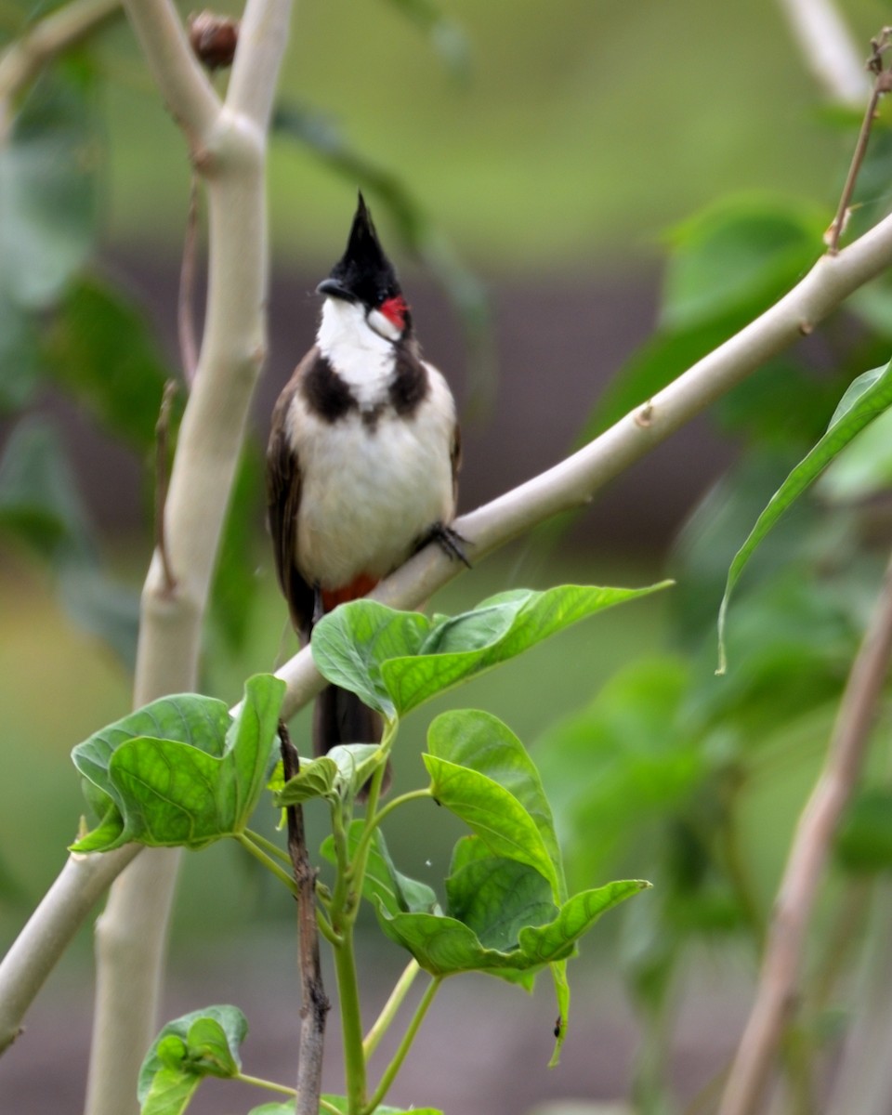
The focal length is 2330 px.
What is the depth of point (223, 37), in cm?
99.8
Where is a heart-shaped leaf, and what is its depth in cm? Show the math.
Location: (179, 768)
Opposite edges: (72, 846), (278, 717)
Size in the image = sqrt((278 - 72)**2 + (846 - 717)**2) = 243 px
Physical size ~ 7.3 cm
Distance = focal length * physical size / size in the image = 2330 * 7.3 / 243 = 70.0 cm
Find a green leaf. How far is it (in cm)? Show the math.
Location: (445, 641)
Opposite edges: (321, 668), (665, 584)
Size in the image = sqrt((665 - 321)**2 + (668 - 584)**2) = 354 px
Physical size ~ 11.1 cm
Distance = focal length * physical size / size in the image = 2330 * 11.1 / 354 = 73.1 cm
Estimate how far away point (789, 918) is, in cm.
100.8
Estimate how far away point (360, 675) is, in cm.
73.2
